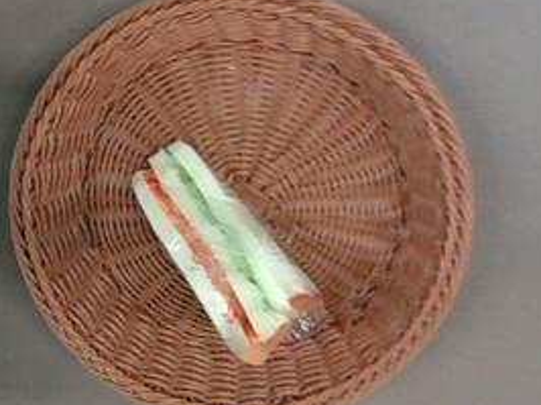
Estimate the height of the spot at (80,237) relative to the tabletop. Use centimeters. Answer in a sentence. Relative to the tabletop, the height of the spot at (80,237) is 1.7cm.
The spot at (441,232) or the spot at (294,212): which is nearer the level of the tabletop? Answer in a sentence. The one that's lower is the spot at (294,212).
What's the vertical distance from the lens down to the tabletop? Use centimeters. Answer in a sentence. The camera is 53.1cm above the tabletop.
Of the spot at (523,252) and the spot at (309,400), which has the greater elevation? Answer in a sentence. The one that's higher is the spot at (309,400).
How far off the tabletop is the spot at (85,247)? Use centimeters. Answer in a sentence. Measured up from the tabletop, the spot at (85,247) is at 1.6cm.
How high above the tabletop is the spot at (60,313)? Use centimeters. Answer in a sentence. The spot at (60,313) is 5.3cm above the tabletop.
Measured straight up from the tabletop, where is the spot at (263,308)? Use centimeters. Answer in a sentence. Relative to the tabletop, the height of the spot at (263,308) is 11.6cm.
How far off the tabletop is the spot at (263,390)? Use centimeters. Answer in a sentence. Relative to the tabletop, the height of the spot at (263,390) is 3.9cm.
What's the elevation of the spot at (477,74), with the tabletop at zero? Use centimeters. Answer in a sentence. Measured up from the tabletop, the spot at (477,74) is at 0.0cm.
